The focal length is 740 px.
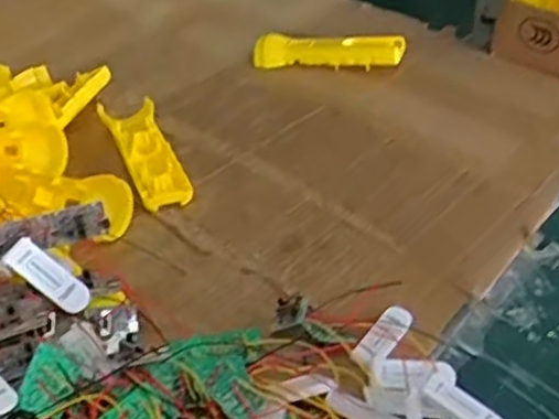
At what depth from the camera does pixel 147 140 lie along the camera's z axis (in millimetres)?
674

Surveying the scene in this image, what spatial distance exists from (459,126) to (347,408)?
35.2 cm

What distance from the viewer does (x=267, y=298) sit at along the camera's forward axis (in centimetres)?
54.5

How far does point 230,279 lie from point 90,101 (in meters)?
0.29

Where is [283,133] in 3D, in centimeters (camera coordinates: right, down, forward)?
(0.4, -7.2, 70.4)

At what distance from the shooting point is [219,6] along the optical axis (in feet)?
3.17

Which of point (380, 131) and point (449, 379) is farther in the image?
point (380, 131)

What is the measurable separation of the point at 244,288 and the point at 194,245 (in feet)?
0.20

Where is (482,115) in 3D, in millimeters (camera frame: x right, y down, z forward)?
(198, -92, 721)

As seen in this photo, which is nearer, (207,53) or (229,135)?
(229,135)

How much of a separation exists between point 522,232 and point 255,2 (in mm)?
507

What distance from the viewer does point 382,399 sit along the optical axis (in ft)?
1.53

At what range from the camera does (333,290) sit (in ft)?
1.81

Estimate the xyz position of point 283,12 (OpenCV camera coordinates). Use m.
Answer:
(0.005, -0.243, 0.919)

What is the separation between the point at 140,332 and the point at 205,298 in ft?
0.24

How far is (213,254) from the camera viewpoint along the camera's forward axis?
582mm

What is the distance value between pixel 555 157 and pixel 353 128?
0.19m

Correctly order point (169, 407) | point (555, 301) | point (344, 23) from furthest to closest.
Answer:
point (344, 23) → point (555, 301) → point (169, 407)

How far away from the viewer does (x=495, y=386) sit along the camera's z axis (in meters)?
0.49

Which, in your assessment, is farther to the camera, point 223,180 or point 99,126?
point 99,126

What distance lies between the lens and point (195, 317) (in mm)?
526

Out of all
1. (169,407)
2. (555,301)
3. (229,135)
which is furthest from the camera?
(229,135)

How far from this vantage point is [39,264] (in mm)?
472
